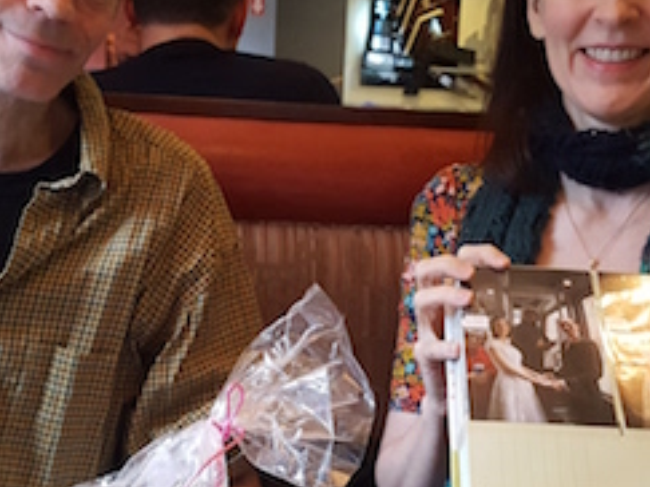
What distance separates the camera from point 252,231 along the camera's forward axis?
67.4 inches

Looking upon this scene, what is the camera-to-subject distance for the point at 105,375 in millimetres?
1285

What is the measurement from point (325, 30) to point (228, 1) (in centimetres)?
1033

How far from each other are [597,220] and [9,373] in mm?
708

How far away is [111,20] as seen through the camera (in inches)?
52.5

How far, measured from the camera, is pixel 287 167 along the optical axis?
1.72 m

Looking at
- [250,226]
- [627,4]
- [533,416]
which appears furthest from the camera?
[250,226]

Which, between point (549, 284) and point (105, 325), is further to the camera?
point (105, 325)

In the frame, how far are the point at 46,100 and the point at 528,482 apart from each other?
32.0 inches

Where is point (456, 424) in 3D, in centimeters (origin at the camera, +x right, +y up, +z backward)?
(10, -14, -82)

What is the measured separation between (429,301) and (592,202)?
44 cm

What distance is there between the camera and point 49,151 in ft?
4.45

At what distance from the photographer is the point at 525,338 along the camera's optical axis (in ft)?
2.62

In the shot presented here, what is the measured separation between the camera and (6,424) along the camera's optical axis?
125cm

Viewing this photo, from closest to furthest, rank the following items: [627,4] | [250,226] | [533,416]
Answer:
[533,416] → [627,4] → [250,226]

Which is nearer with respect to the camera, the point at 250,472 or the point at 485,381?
the point at 485,381

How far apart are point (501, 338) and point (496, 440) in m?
0.08

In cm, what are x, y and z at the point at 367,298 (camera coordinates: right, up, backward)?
(7, -9, -172)

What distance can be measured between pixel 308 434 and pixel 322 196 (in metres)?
0.91

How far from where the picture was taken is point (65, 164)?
1341 millimetres

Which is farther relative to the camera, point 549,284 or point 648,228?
point 648,228

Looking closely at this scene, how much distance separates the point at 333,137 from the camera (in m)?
1.74

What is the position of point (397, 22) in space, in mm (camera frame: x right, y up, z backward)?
(842, 2570, -12685)
